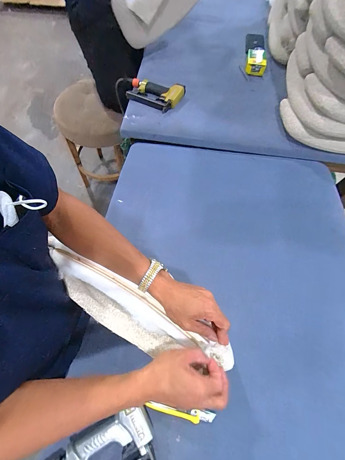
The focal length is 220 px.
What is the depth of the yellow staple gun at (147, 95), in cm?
89.3
